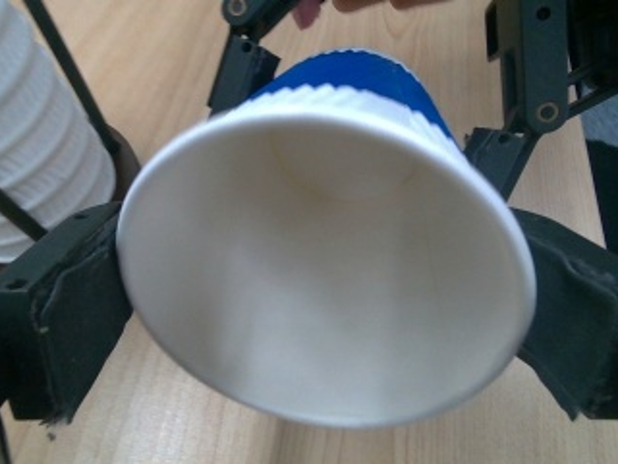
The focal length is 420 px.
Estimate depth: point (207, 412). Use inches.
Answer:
6.4 in.
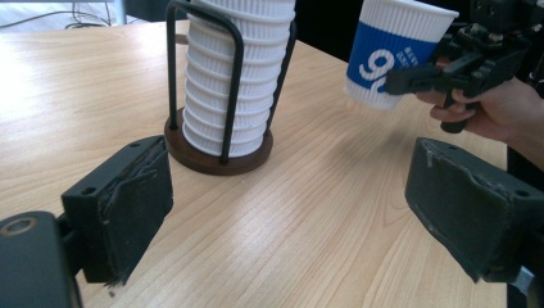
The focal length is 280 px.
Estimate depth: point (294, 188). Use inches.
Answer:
10.1 in.
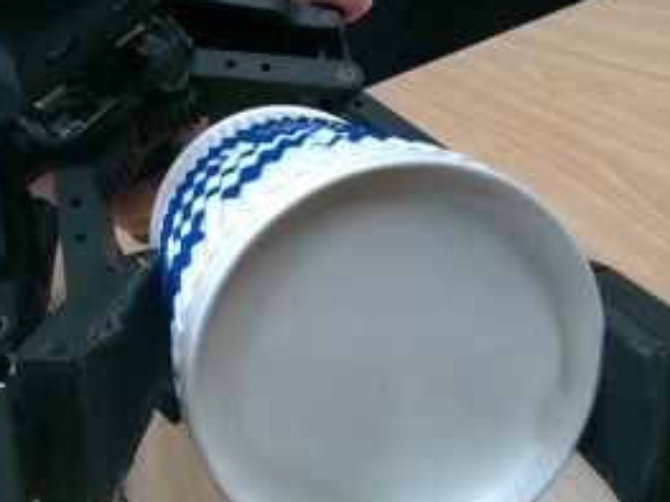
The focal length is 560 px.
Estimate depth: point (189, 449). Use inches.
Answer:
9.1 in.
